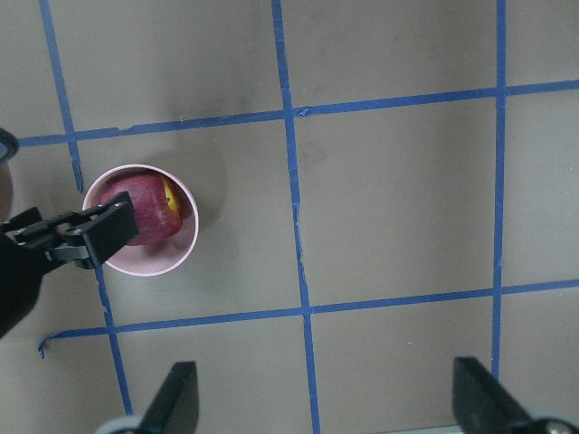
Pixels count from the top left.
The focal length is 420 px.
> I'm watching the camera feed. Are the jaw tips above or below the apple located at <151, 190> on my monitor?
below
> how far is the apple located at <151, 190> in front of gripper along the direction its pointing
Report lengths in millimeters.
272 mm
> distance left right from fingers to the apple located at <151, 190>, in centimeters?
left by 15.6 cm
